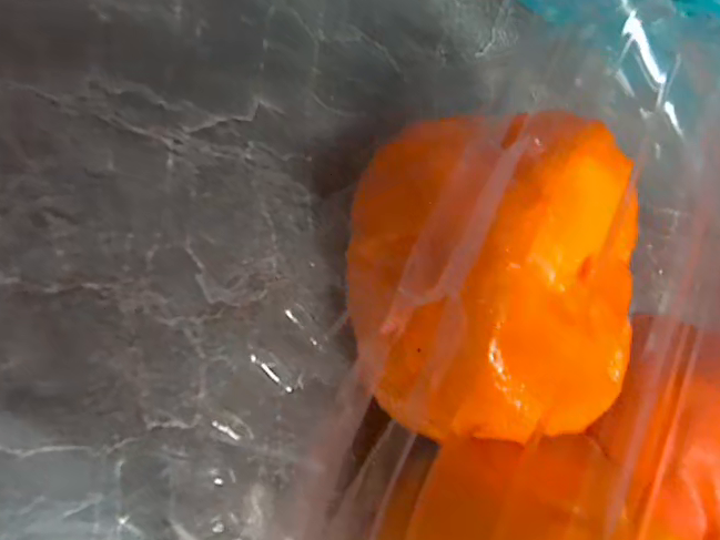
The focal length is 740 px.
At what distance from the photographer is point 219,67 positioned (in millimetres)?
157

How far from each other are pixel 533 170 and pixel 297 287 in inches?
2.42

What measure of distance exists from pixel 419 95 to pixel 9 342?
114 mm

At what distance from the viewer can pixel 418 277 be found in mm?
149

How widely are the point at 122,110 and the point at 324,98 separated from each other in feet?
0.166

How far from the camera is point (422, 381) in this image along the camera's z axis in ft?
0.479

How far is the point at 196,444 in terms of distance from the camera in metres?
0.161

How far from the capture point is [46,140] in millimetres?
135

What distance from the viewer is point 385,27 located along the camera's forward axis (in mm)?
189

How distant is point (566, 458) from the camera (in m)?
0.146

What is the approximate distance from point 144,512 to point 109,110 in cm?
7.3

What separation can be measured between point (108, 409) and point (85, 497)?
0.015m

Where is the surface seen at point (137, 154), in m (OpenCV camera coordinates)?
(-0.043, -0.022, 0.146)

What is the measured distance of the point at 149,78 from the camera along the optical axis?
0.147m

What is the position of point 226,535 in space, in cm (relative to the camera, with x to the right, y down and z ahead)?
(-2.8, 5.1, 16.7)

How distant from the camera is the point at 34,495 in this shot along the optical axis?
140 mm

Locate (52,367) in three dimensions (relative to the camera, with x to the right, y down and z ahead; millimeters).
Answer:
(-54, 15, 140)
